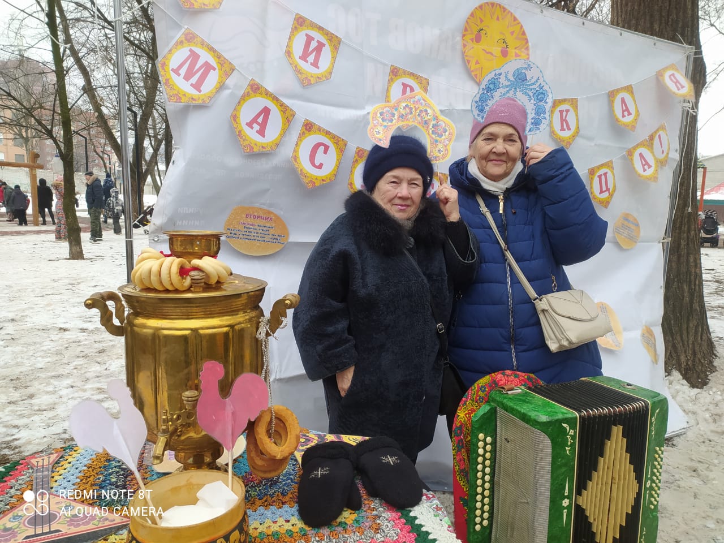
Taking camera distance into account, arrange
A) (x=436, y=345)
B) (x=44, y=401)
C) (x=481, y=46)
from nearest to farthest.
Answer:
(x=436, y=345)
(x=481, y=46)
(x=44, y=401)

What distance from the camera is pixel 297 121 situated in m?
2.16

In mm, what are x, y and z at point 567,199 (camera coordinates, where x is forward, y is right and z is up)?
(1672, 734, 256)

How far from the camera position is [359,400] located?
5.36 ft

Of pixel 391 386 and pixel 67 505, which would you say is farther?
pixel 391 386

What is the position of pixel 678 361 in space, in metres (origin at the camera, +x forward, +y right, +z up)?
(3.51, 2.38, -0.67)

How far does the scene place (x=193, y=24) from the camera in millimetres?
1896

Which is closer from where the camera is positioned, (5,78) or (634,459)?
(634,459)

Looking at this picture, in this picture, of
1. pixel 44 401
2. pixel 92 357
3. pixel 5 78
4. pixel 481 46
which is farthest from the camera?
pixel 5 78

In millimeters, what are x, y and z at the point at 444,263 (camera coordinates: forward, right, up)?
(1692, 298, 28)

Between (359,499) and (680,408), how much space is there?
3.16 meters

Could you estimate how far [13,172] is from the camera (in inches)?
1212

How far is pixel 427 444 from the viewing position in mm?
1849

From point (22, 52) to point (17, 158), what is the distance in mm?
47033

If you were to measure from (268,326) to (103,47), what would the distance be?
2444 millimetres

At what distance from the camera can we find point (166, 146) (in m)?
7.18

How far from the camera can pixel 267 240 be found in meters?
2.21

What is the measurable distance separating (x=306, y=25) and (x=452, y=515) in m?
2.39

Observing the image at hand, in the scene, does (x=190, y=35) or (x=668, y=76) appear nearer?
(x=190, y=35)

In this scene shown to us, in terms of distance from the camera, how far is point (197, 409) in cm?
82

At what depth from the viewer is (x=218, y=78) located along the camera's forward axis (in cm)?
197

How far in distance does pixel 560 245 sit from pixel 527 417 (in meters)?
0.74

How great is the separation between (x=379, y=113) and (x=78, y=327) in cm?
415
